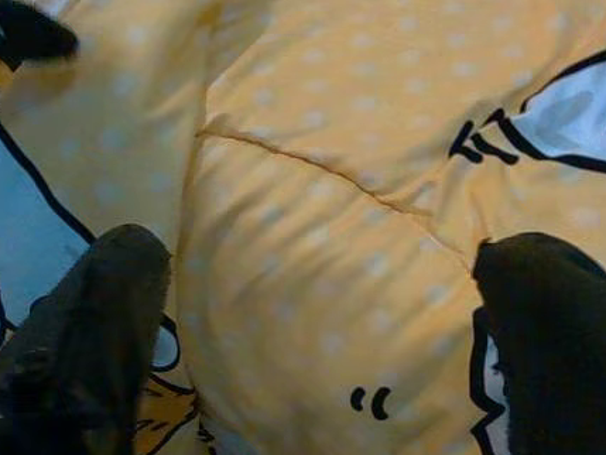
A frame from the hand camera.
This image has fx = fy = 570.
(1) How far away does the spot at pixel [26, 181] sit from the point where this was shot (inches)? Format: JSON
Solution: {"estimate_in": 12}
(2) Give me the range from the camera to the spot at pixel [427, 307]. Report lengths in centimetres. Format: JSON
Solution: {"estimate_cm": 25}
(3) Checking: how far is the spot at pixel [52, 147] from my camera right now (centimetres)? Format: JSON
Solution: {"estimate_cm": 29}
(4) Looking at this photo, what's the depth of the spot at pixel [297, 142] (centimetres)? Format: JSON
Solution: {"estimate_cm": 29}
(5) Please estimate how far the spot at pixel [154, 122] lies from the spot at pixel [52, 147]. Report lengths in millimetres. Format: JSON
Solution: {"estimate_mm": 55}
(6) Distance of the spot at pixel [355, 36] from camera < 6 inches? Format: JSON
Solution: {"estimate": false}
